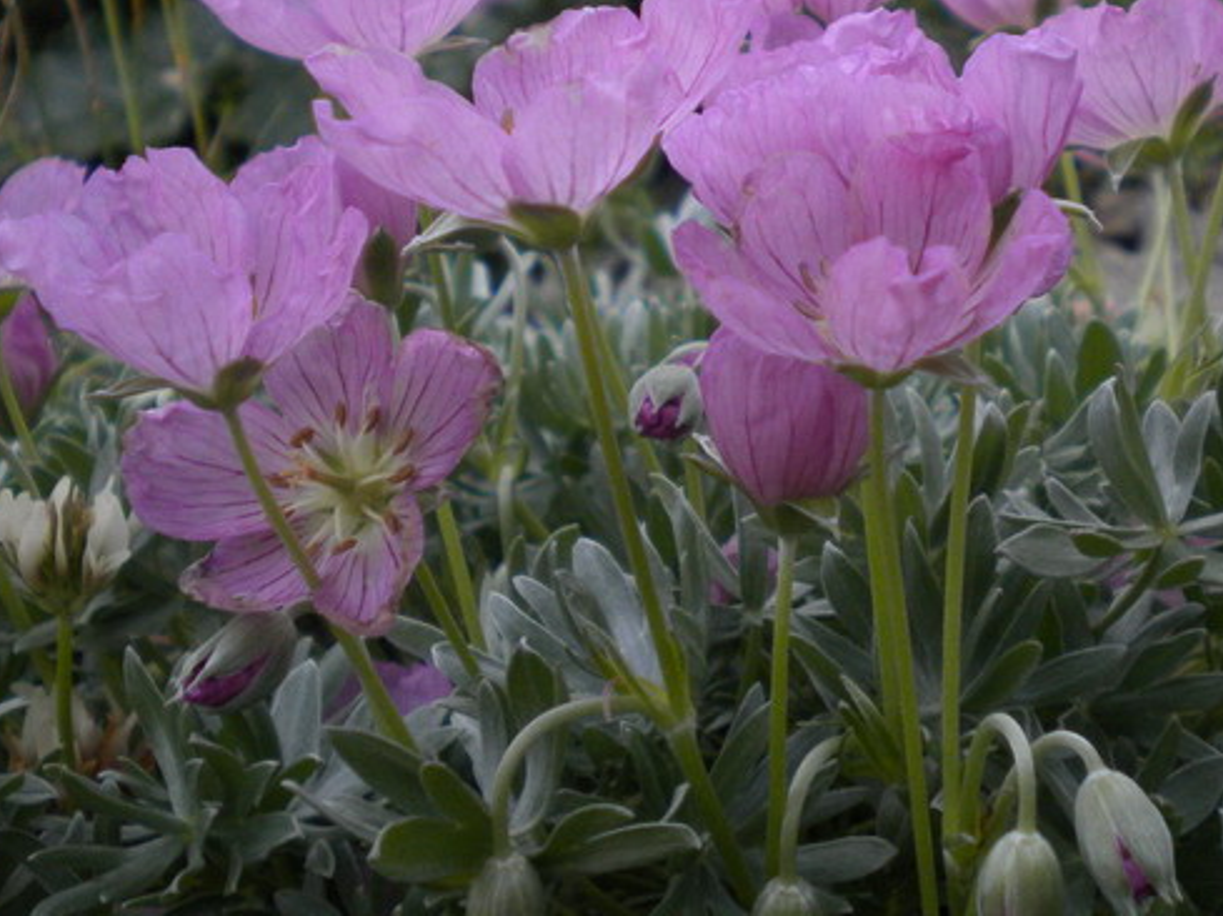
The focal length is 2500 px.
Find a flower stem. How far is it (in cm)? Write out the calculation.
Pixel: (956, 601)
Edges: (946, 842), (966, 386)
Size in pixels = sqrt((966 - 946)^2 + (842 - 386)^2) = 456 px
Physical size ≈ 4.5 cm
Depth = focal length * physical size / size in pixels = 2500 * 4.5 / 456 = 24.7 cm
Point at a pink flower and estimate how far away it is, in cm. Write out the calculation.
Pixel: (538, 108)
Edges: (348, 163), (739, 43)
Size in pixels = sqrt((739 - 348)^2 + (163 - 43)^2) = 409 px
Physical size ≈ 3.8 cm
Depth = focal length * physical size / size in pixels = 2500 * 3.8 / 409 = 23.2 cm
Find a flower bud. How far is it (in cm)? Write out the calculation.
Pixel: (238, 661)
Edges: (181, 699), (293, 626)
Size in pixels = sqrt((293 - 181)^2 + (699 - 626)^2) = 134 px
Physical size ≈ 1.4 cm
Depth = focal length * physical size / size in pixels = 2500 * 1.4 / 134 = 26.1 cm
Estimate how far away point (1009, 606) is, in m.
0.279
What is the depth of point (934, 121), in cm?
22.7
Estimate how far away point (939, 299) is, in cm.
22.3
